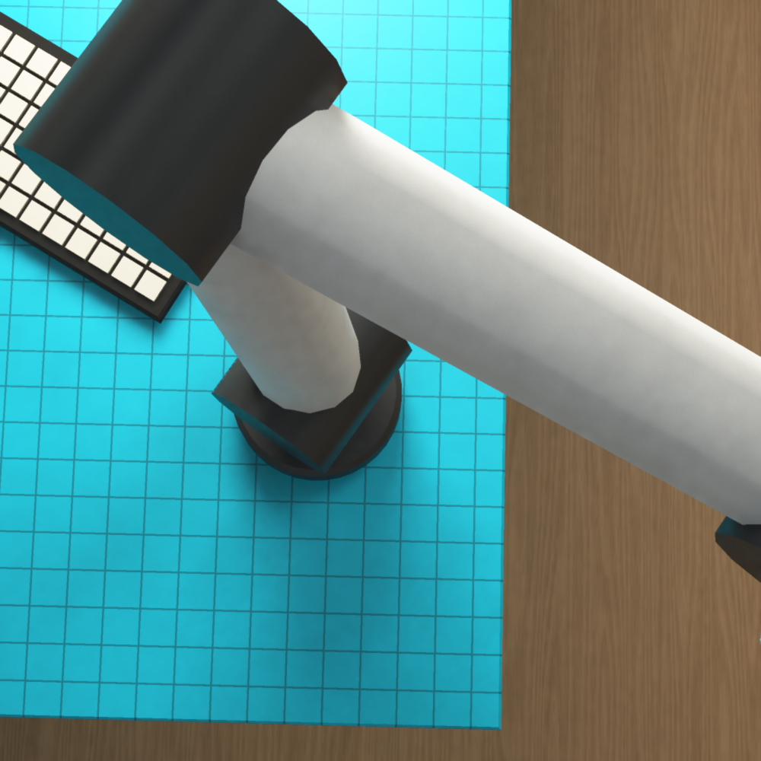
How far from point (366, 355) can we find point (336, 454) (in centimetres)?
6.8

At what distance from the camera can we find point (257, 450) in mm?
1196

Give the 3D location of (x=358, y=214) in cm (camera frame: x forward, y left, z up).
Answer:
(67.3, 0.8, 6.3)

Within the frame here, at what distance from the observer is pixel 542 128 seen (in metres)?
2.175

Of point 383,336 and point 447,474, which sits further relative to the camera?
point 447,474

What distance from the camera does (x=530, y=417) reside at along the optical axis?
211.8 cm

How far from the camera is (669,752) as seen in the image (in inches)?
80.93

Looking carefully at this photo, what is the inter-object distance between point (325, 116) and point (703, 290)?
152.4cm

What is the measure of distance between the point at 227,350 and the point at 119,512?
5.28 inches

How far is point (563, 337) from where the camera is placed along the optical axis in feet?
2.314

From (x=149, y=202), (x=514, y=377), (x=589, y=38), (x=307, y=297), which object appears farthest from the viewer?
(x=589, y=38)

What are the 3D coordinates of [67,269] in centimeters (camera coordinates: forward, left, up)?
(125.0, 22.0, 7.8)

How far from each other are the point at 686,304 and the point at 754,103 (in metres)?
0.266

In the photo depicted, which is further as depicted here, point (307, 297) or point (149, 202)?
point (307, 297)

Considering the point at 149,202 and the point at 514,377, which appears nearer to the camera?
the point at 149,202

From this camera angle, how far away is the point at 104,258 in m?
1.234

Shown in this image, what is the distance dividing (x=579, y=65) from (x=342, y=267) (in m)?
1.566

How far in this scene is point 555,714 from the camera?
6.767 ft

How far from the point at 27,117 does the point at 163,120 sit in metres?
0.643

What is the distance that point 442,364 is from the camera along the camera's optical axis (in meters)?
1.239

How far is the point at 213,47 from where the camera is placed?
0.641m

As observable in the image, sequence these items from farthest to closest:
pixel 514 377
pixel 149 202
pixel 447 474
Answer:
pixel 447 474
pixel 514 377
pixel 149 202

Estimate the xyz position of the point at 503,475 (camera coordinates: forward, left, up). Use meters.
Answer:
(1.227, -0.085, -0.065)
